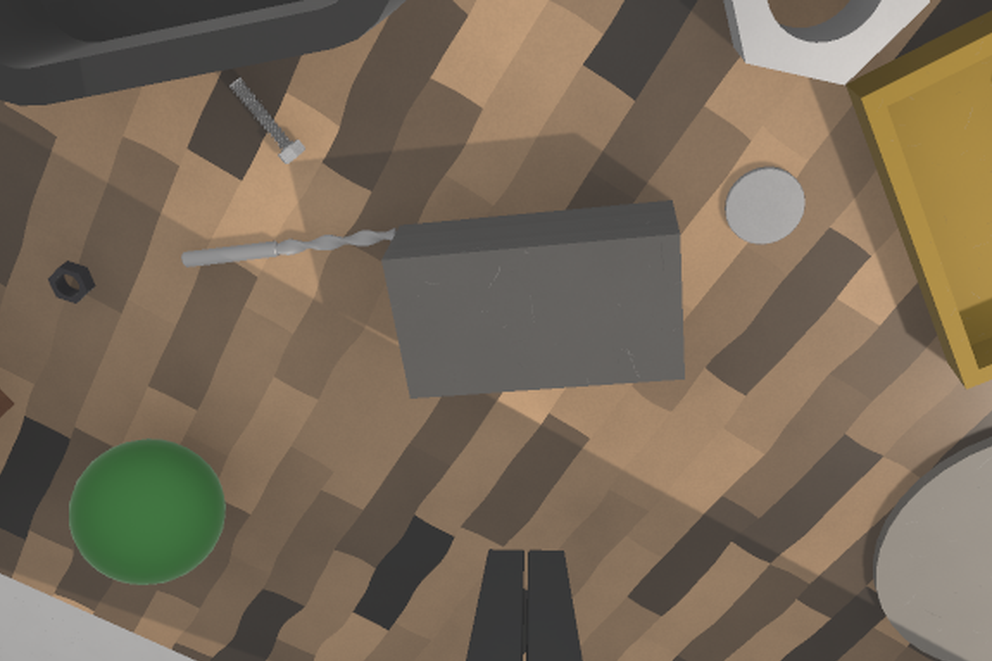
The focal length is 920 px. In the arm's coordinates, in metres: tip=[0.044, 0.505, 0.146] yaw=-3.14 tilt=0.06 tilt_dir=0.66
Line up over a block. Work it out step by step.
Block: at (539, 301)
Going straight down, the gripper lands at: (549, 340)
Offset right in the picture: about -0.003 m
Offset up in the picture: about 0.010 m
Picture right, in the arm's axes = (cos(yaw), sin(yaw)) = (cos(-3.14), sin(-3.14)) = (-1.000, -0.002)
Picture up, in the arm's axes = (-sin(yaw), cos(yaw)) = (0.002, -1.000)
Move = offset right * picture right + offset up * picture up = -0.003 * (-1.000, -0.002) + 0.010 * (0.002, -1.000) = (0.003, -0.010) m
Target = tip + move = (0.044, 0.505) + (0.003, -0.010) = (0.047, 0.495) m
Length of the move = sqrt(0.003^2 + (-0.010)^2) = 0.010 m
Lined up before the move (within 0.02 m)? 0.010 < 0.02, so yes
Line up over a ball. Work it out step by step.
Ball: at (147, 511)
Going straight down, the gripper lands at: (549, 340)
Offset right in the picture: about -0.108 m
Offset up in the picture: about -0.052 m
Picture right, in the arm's axes = (cos(yaw), sin(yaw)) = (cos(-3.14), sin(-3.14)) = (-1.000, -0.002)
Picture up, in the arm's axes = (-sin(yaw), cos(yaw)) = (0.002, -1.000)
Move = offset right * picture right + offset up * picture up = -0.108 * (-1.000, -0.002) + (-0.052) * (0.002, -1.000) = (0.108, 0.052) m
Target = tip + move = (0.044, 0.505) + (0.108, 0.052) = (0.152, 0.557) m
Length of the move = sqrt(0.108^2 + 0.052^2) = 0.120 m
Lined up before the move (within 0.02 m)? 0.120 >= 0.02, so no
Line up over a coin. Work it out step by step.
Coin: at (765, 206)
Going straight down, the gripper lands at: (549, 340)
Offset right in the picture: about 0.053 m
Offset up in the picture: about 0.028 m
Picture right, in the arm's axes = (cos(yaw), sin(yaw)) = (cos(-3.14), sin(-3.14)) = (-1.000, -0.002)
Picture up, in the arm's axes = (-sin(yaw), cos(yaw)) = (0.002, -1.000)
Move = offset right * picture right + offset up * picture up = 0.053 * (-1.000, -0.002) + 0.028 * (0.002, -1.000) = (-0.053, -0.028) m
Target = tip + move = (0.044, 0.505) + (-0.053, -0.028) = (-0.009, 0.477) m
Length of the move = sqrt((-0.053)^2 + (-0.028)^2) = 0.060 m
Lined up before the move (within 0.02 m)? 0.060 >= 0.02, so no
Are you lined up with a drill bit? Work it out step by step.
Drill bit: at (282, 247)
Going straight down, the gripper lands at: (549, 340)
Offset right in the picture: about -0.073 m
Offset up in the picture: about 0.013 m
Picture right, in the arm's axes = (cos(yaw), sin(yaw)) = (cos(-3.14), sin(-3.14)) = (-1.000, -0.002)
Picture up, in the arm's axes = (-sin(yaw), cos(yaw)) = (0.002, -1.000)
Move = offset right * picture right + offset up * picture up = -0.073 * (-1.000, -0.002) + 0.013 * (0.002, -1.000) = (0.073, -0.013) m
Target = tip + move = (0.044, 0.505) + (0.073, -0.013) = (0.117, 0.492) m
Length of the move = sqrt(0.073^2 + (-0.013)^2) = 0.074 m
Lined up (within 0.02 m)? 0.074 >= 0.02, so no
